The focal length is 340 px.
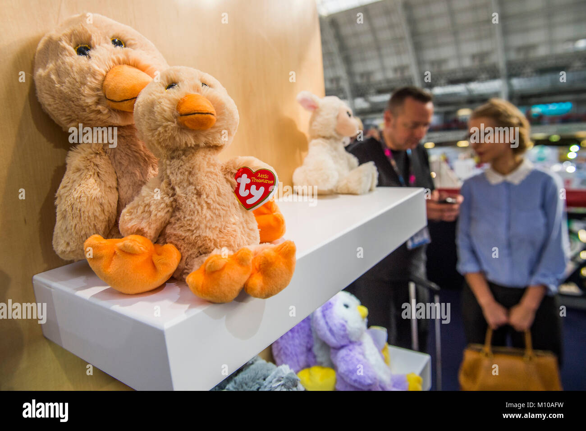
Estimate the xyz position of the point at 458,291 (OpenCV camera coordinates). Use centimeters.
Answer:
(94, 43, 193)

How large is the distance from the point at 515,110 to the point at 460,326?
1.29 m

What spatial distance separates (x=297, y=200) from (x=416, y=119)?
960 millimetres

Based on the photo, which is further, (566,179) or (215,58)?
(566,179)

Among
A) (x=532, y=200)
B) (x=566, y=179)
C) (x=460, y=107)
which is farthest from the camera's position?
(x=460, y=107)

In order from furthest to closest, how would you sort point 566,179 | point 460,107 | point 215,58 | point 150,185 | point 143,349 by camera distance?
point 460,107
point 566,179
point 215,58
point 150,185
point 143,349

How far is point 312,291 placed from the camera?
603 millimetres

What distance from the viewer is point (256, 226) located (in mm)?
543

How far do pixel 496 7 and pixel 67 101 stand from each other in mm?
2830

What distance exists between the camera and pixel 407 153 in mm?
1616

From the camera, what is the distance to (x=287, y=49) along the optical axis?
1153 millimetres

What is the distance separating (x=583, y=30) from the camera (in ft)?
6.88

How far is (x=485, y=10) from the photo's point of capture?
92.8 inches

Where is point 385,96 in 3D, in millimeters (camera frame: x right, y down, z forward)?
(694, -890, 2553)

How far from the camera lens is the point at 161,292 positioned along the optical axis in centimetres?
46

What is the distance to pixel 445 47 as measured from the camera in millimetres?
2557

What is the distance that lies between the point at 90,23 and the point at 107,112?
0.43 feet

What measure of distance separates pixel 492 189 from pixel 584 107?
1282 mm

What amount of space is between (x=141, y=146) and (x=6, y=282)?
30 centimetres

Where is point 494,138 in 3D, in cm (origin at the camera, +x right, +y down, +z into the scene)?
(98, -37, 165)

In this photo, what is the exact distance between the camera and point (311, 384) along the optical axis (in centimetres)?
107

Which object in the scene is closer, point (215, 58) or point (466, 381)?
point (215, 58)
